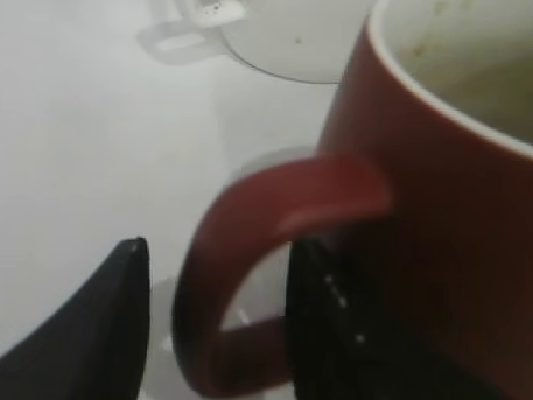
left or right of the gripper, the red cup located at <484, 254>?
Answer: right
